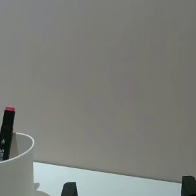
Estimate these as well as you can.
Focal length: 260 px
The camera sees the spot at (188, 183) at a depth of 5.8 inches.
The range from the camera to the spot at (44, 40) is 16.6 inches.
Judging by eye, the spot at (182, 52) is 14.0 inches from the camera.
The distance separating the spot at (49, 9) and the spot at (107, 166) is roughly 11.0 inches.
The depth of the spot at (49, 9) is 15.9 inches.
From the lens, the spot at (36, 97) is about 18.2 inches away.
From where the picture was taken, the spot at (107, 166) is about 18.0 inches away.
